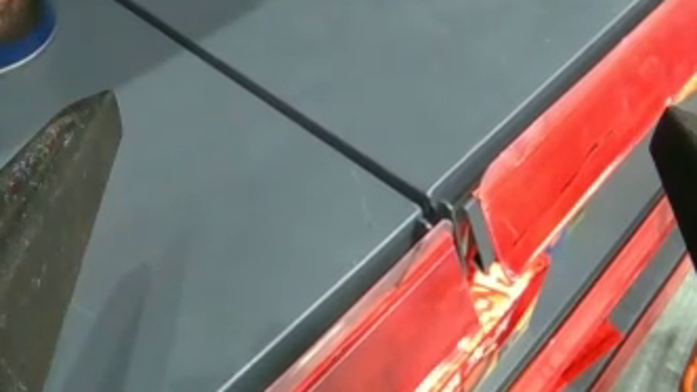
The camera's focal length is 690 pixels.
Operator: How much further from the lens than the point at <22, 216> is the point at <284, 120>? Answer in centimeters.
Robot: 16.5
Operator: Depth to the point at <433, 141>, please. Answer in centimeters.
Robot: 25.3
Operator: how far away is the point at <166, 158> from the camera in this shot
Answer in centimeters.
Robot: 24.3
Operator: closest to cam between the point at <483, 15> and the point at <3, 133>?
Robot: point at <3, 133>
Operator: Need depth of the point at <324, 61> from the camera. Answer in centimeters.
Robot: 27.8
